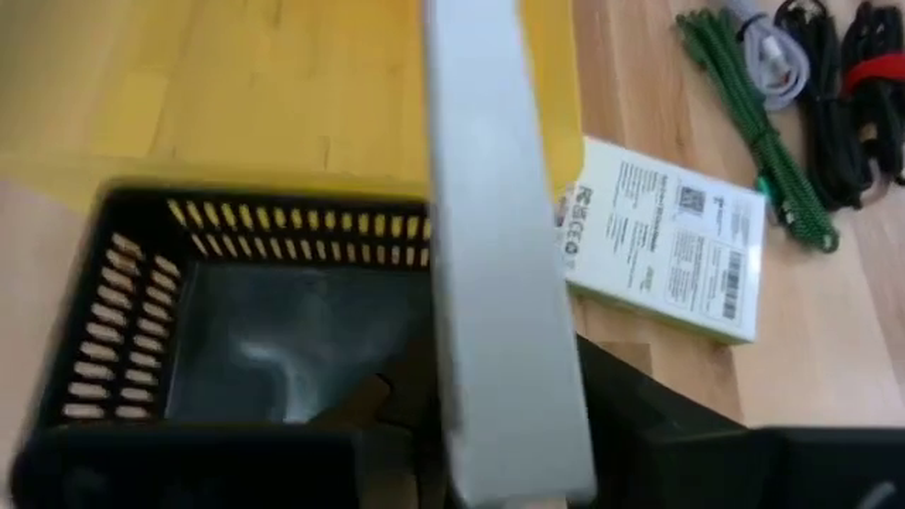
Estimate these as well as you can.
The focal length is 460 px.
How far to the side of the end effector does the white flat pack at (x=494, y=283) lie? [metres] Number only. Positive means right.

-0.004

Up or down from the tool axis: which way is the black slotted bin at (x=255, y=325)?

down

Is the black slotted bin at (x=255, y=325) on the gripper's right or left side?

left

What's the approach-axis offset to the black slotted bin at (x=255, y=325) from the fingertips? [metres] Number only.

0.093

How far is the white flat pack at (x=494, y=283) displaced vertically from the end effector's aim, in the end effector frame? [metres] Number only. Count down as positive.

-0.029

